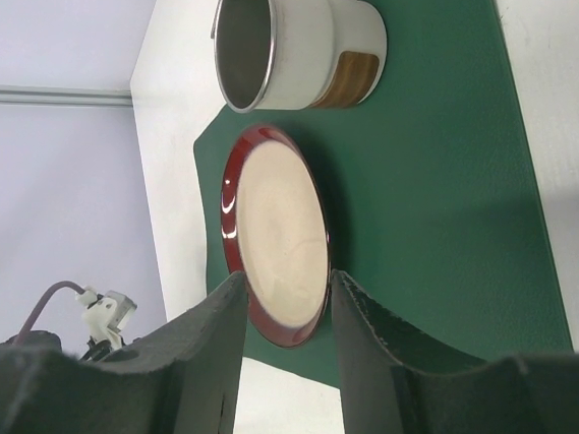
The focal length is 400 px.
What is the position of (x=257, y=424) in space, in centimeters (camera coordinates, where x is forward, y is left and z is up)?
(48.7, 4.0, -26.1)

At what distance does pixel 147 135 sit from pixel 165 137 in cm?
14.8

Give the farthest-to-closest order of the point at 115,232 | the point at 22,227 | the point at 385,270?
the point at 115,232 → the point at 22,227 → the point at 385,270

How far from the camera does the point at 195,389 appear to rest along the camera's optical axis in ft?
0.228

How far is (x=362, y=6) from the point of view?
237 mm

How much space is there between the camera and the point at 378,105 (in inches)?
10.06

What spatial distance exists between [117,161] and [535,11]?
0.929 meters

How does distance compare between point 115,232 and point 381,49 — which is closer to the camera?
point 381,49

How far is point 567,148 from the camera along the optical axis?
6.46 inches

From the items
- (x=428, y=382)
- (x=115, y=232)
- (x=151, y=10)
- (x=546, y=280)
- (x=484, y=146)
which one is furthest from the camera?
(x=115, y=232)

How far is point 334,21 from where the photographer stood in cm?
21.8

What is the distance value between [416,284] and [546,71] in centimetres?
13.0

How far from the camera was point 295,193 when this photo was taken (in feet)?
1.089

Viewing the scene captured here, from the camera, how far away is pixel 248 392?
19.65 inches

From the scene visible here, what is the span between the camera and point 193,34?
0.530 m

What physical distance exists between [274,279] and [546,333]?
0.244 metres

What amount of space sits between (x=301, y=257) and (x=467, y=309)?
151 millimetres

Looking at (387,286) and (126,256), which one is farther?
(126,256)

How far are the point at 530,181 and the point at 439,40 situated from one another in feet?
0.297

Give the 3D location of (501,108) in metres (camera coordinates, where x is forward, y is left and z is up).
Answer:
(0.187, -0.100, 0.051)

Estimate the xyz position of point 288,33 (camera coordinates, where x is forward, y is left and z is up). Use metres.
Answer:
(0.200, 0.000, 0.091)

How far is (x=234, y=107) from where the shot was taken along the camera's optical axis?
9.45 inches

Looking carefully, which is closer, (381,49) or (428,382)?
(428,382)
